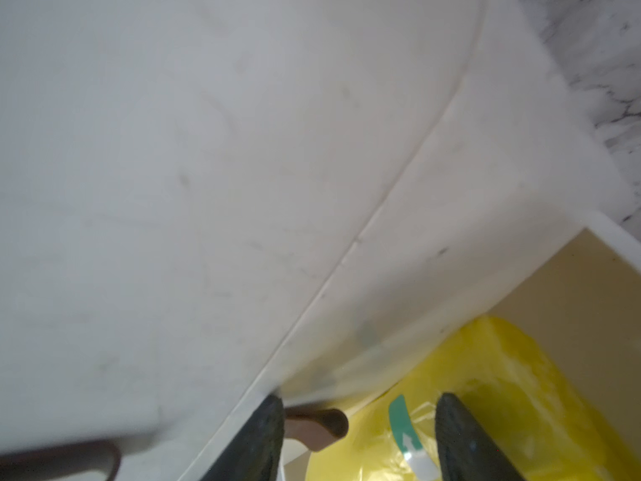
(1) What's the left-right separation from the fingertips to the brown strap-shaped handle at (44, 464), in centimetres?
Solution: 7.4 cm to the left
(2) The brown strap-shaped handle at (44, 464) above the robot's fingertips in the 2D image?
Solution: no
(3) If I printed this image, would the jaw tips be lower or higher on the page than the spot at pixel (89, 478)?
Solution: higher
